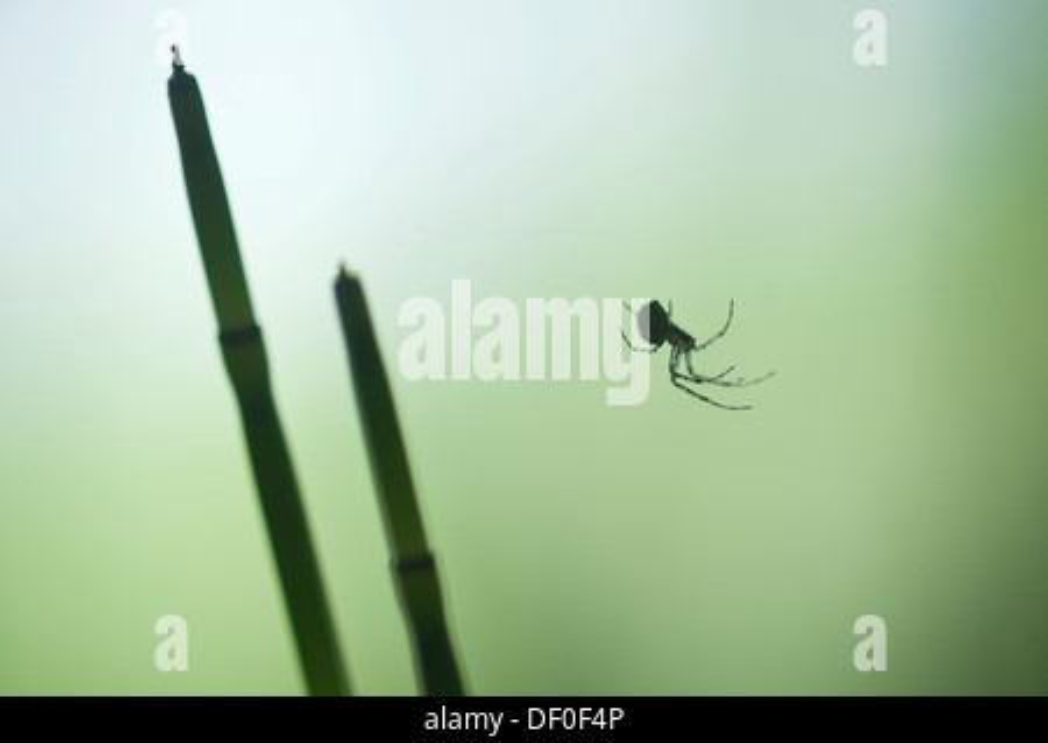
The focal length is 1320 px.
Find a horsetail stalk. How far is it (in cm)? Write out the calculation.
Location: (257, 394)
Edges: (173, 50), (327, 692)
Span in pixels = √((327 - 173)² + (692 - 50)²) = 660 px
True span ≈ 9.0 cm
Depth = focal length · true span / span in pixels = 1320 · 9.0 / 660 = 18.0 cm
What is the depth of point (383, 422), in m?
0.177
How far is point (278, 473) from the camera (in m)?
0.180
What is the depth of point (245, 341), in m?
0.184
